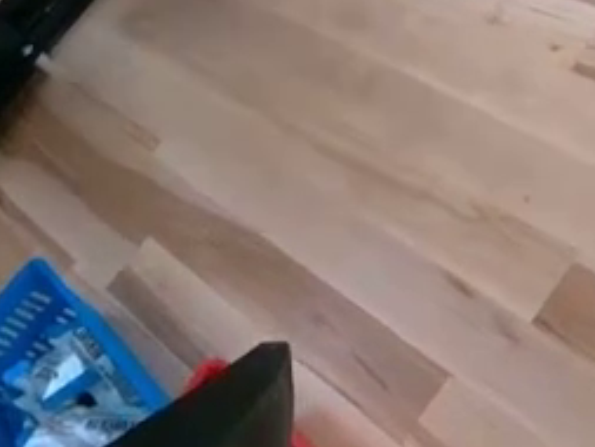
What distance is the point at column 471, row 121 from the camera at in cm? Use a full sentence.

From the viewpoint of this photo, the point at column 471, row 121 is 43.9 centimetres away.

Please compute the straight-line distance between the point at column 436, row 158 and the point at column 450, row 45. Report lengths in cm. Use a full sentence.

Between the point at column 436, row 158 and the point at column 450, row 45, the distance is 8.0 centimetres.

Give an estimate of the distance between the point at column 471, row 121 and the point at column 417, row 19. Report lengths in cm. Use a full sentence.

The distance of the point at column 471, row 121 from the point at column 417, row 19 is about 9.2 centimetres.

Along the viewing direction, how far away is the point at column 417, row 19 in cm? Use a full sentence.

The camera is separated from the point at column 417, row 19 by 49.1 centimetres.

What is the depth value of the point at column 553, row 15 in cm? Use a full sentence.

The distance from the camera to the point at column 553, row 15 comes out to 44.2 centimetres.

